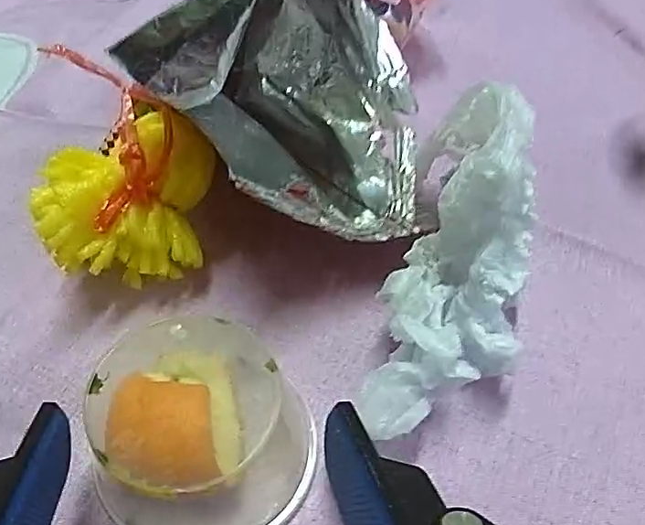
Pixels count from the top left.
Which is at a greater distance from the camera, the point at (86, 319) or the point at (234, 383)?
The point at (86, 319)

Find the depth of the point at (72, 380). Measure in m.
0.146m

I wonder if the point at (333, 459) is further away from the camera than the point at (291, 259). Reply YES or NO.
NO

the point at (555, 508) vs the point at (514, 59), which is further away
The point at (514, 59)

